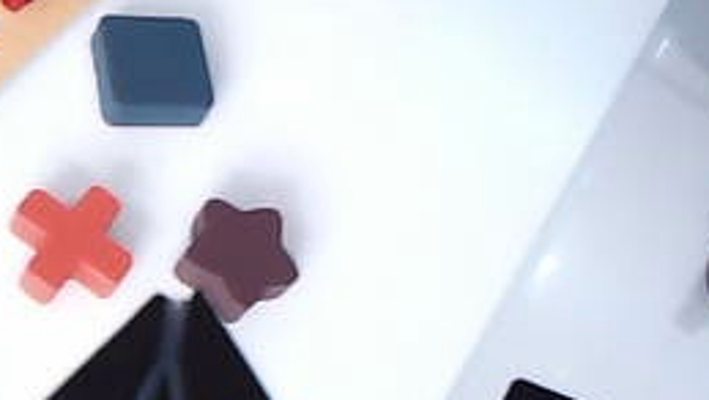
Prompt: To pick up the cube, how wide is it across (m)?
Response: about 0.034m

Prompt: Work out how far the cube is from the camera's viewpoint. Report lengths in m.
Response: about 0.348m

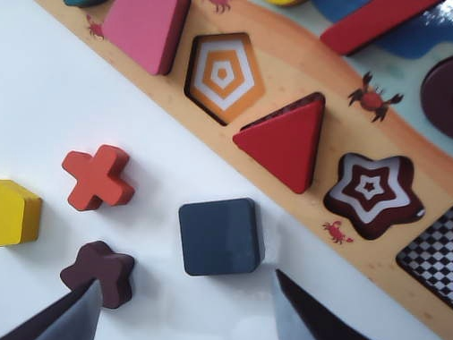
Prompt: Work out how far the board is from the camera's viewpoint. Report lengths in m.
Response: about 0.170m

